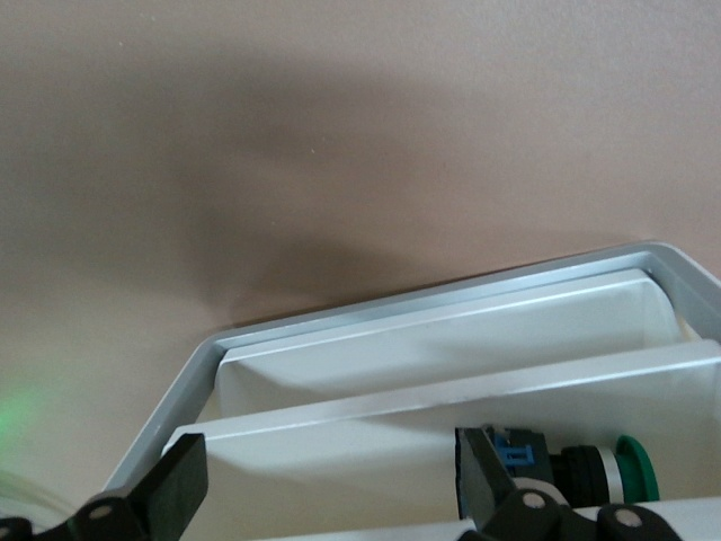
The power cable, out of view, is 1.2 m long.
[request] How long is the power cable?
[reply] The power cable is 1.2 m long.
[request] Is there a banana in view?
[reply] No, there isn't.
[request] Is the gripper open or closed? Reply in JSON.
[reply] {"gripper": "open"}
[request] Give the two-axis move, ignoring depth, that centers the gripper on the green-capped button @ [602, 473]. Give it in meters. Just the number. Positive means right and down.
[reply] 0.101, 0.014
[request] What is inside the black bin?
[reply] The bin is white and grey, not black; it holds a black part with a green cap.
